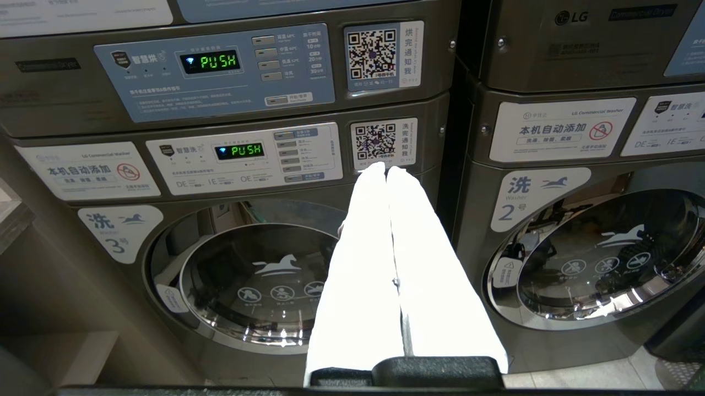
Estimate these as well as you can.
Sliding the machine at (576, 229) straight sideways out of the frame, which way is the longer trip, right or left? left
For the longest reach from an image edge to the machine at (576, 229), should the arm enter from the right or left edge? left
